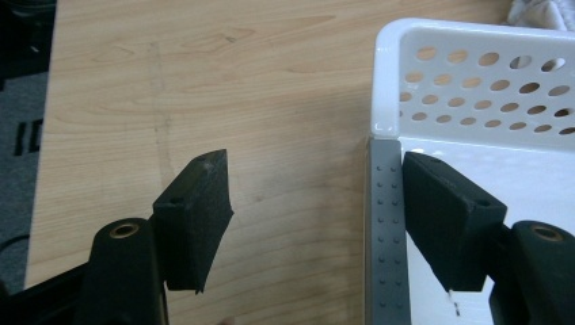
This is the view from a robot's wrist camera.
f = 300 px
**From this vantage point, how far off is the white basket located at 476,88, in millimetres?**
171 millimetres

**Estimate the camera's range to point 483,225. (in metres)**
0.068 metres

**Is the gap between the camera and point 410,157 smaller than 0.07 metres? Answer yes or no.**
no

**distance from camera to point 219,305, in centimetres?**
15.5 centimetres

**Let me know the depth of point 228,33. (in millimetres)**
247 millimetres

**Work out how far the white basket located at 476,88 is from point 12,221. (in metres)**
1.070 metres

